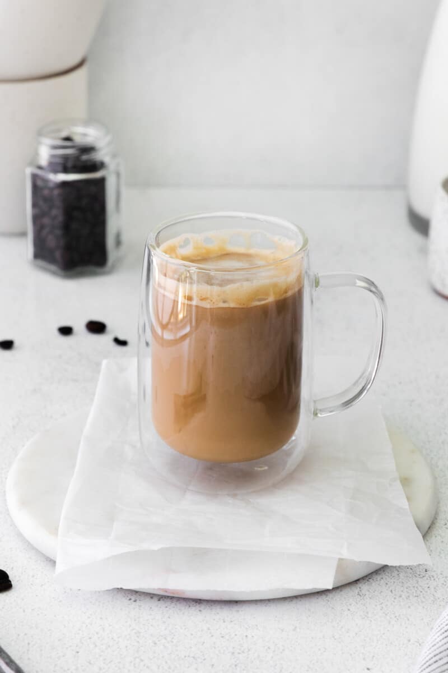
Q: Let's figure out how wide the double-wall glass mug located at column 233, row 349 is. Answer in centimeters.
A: 11.7 cm
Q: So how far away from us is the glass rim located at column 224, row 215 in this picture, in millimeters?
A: 687 mm
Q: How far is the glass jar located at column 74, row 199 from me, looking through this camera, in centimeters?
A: 93.5 cm
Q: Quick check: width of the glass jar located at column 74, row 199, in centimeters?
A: 6.5 cm
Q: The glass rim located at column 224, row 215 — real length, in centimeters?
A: 7.9 cm
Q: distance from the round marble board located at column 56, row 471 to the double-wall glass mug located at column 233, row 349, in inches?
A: 4.7 in
